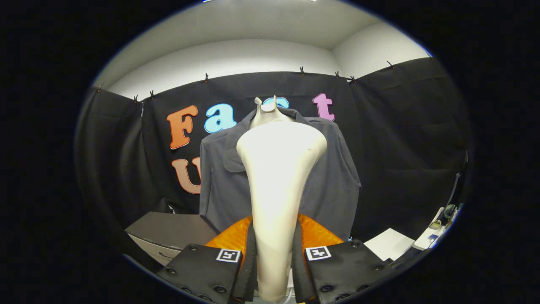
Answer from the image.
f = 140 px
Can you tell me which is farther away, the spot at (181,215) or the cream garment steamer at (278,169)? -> the spot at (181,215)
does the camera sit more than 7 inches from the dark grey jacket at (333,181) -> yep
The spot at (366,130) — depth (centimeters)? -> about 101.3 centimeters
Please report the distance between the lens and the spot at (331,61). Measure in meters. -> about 1.136 meters
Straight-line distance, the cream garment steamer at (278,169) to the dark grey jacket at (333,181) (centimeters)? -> about 29.8 centimeters
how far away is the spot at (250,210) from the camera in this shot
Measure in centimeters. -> about 30.9 centimeters
